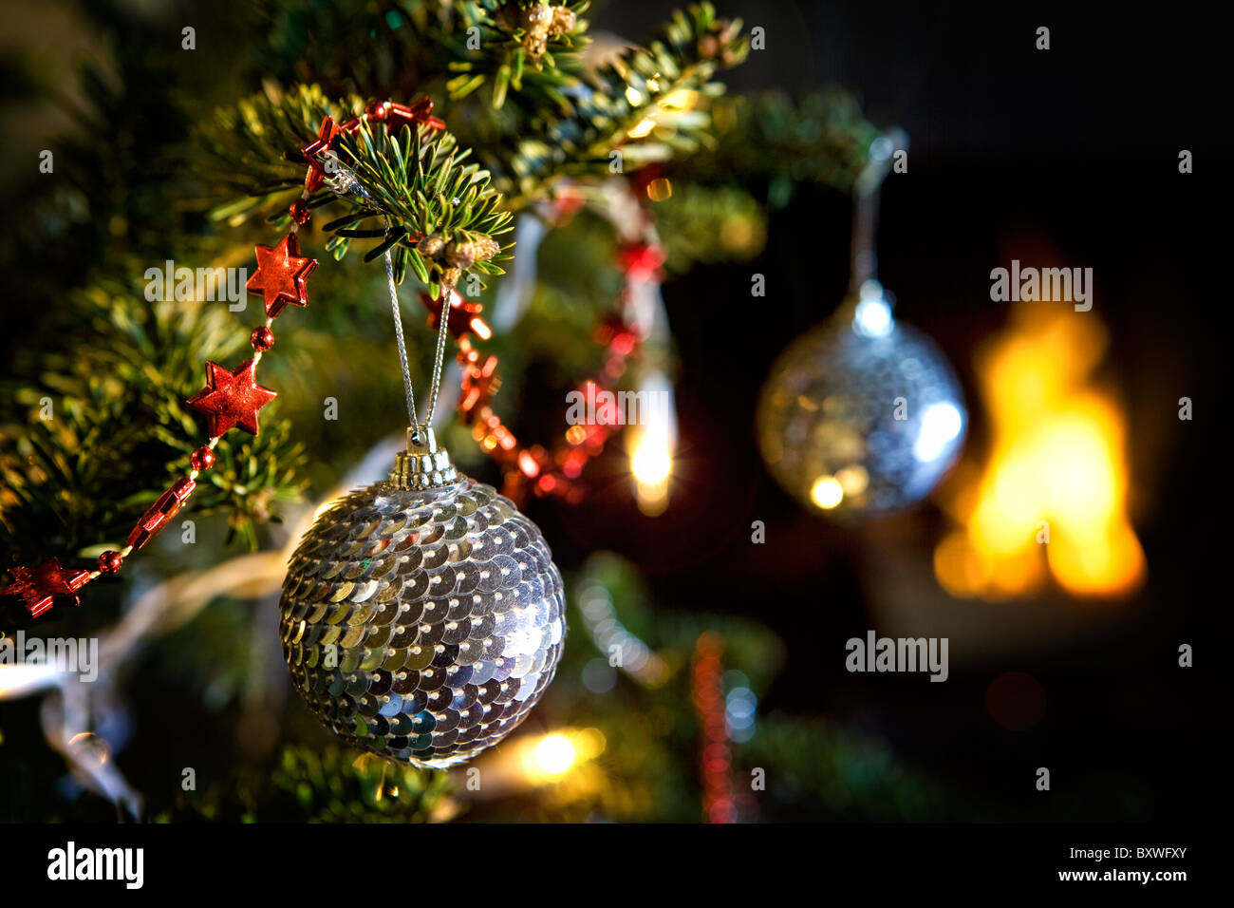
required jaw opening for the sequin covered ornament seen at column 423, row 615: 2.3 in
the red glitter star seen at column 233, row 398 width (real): 0.7 in
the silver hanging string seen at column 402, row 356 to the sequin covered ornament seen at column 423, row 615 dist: 2.2 in
